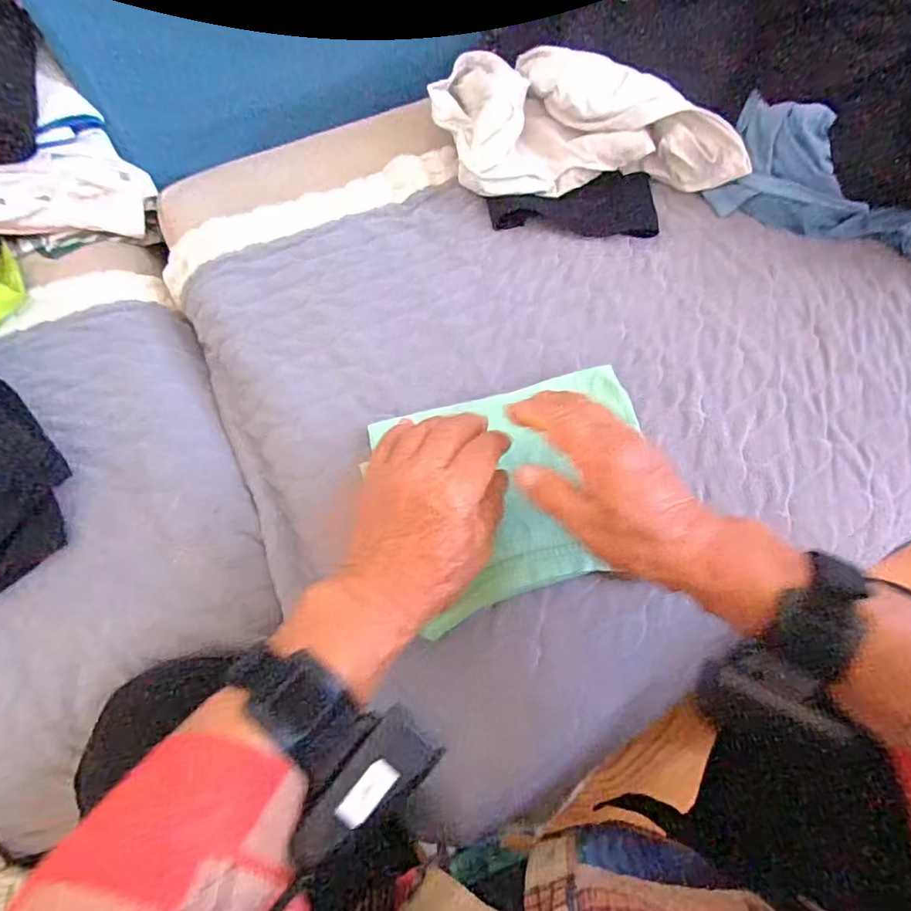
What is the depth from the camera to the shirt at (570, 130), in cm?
55.0
